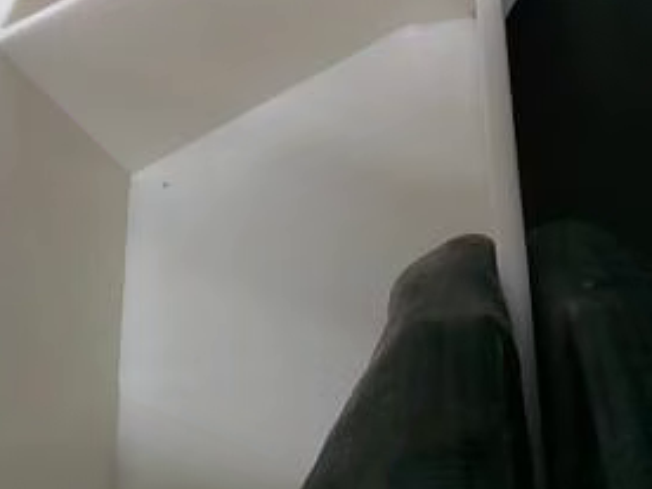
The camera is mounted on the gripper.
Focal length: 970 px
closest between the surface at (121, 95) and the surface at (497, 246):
the surface at (497, 246)
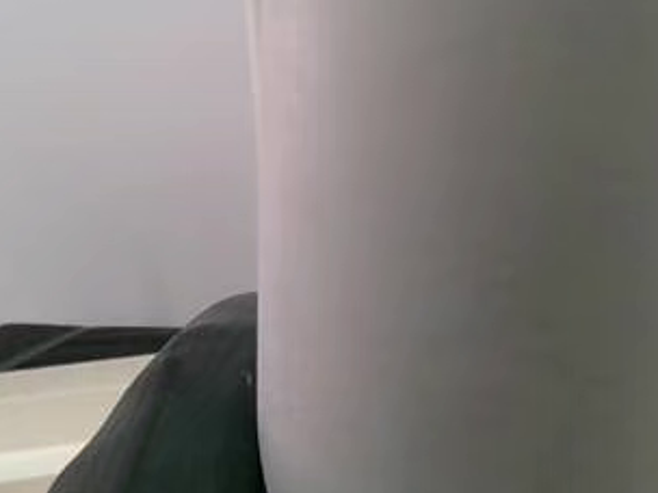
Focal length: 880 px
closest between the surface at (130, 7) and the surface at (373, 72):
the surface at (373, 72)
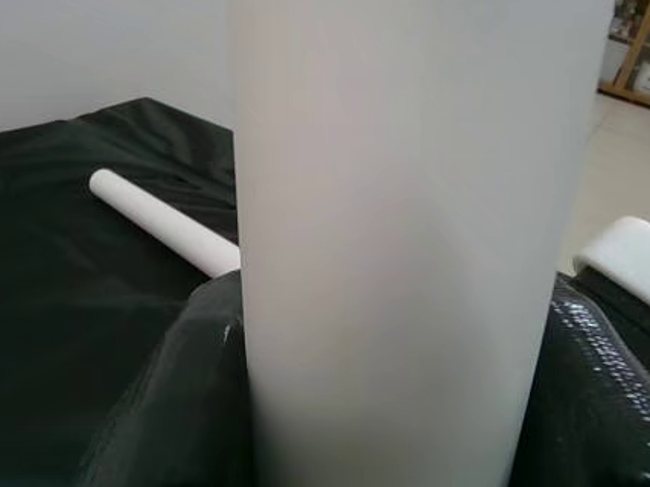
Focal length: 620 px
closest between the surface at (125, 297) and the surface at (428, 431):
the surface at (428, 431)
